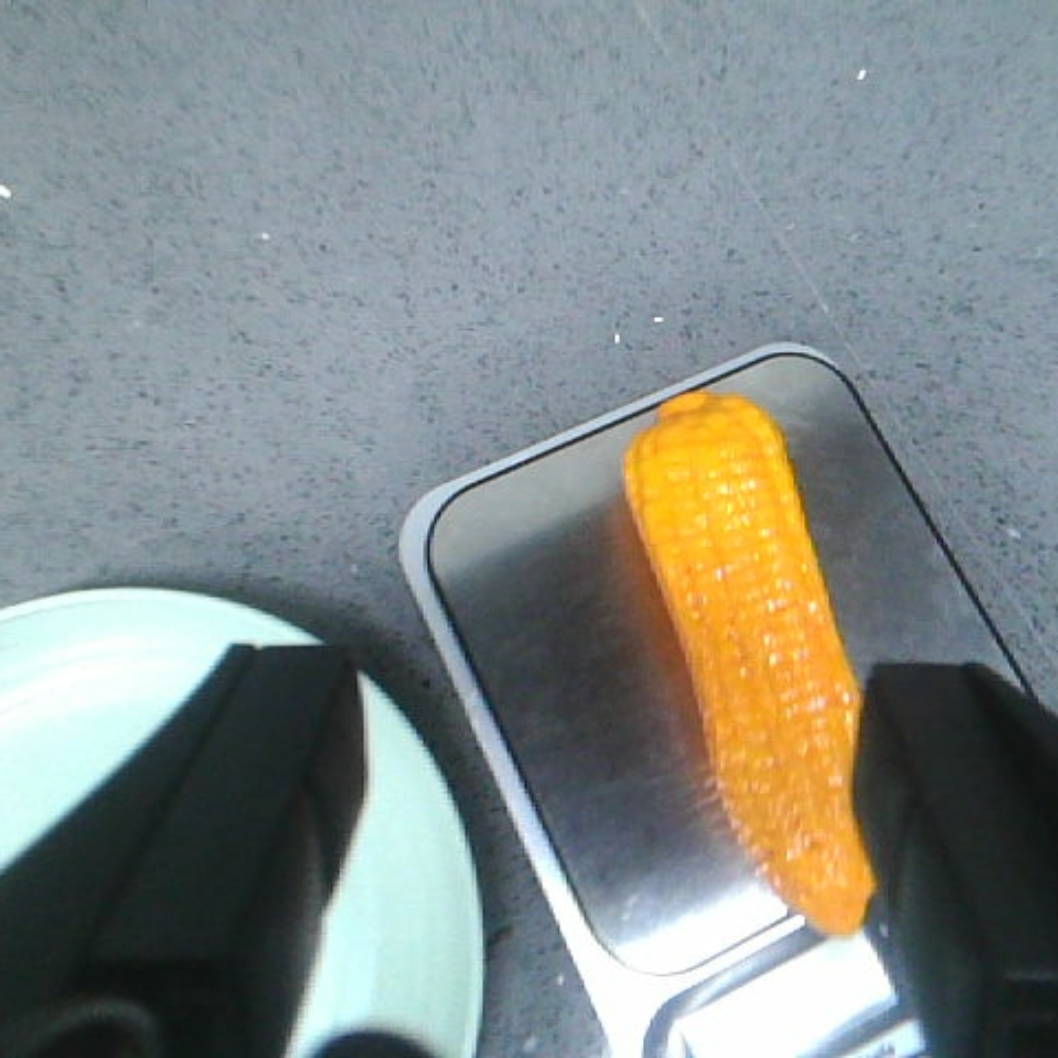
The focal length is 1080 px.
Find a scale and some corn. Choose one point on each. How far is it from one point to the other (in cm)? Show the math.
Scale: pixel (530, 574), depth ≈ 29.9 cm
Corn: pixel (710, 483), depth ≈ 26.7 cm
Offset across the image ≈ 5.4 cm
Depth offset = 29.9 - 26.7 = 3.2 cm
Total distance = sqrt(offset across the image^2 + depth offset^2) = sqrt(5.4^2 + 3.2^2) = 6.3 cm
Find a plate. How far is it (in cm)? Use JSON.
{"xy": [34, 695], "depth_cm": 30.3}
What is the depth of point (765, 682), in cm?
25.9
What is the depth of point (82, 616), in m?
0.298
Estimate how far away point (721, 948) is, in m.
0.276
